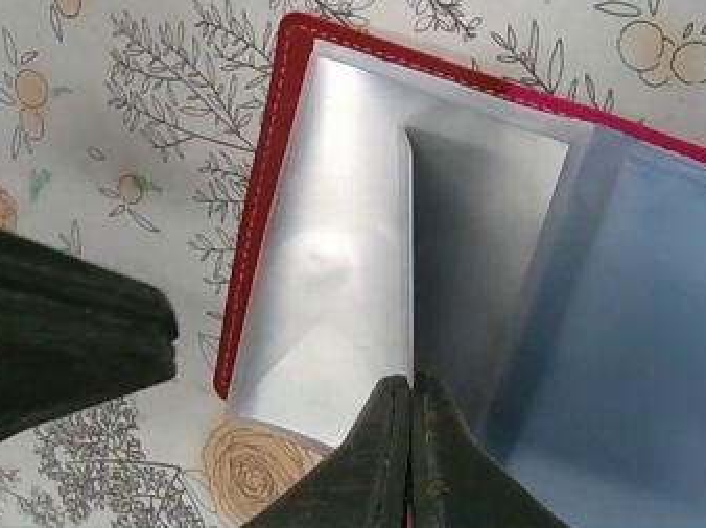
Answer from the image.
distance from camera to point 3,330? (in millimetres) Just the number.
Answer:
125
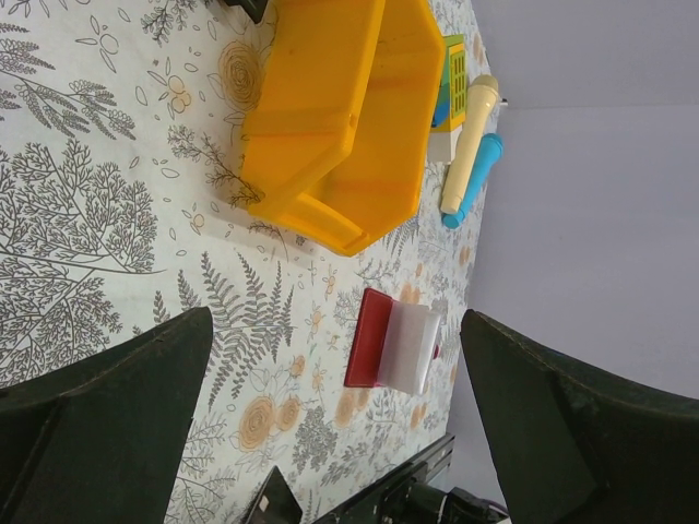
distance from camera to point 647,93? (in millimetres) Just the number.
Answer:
805
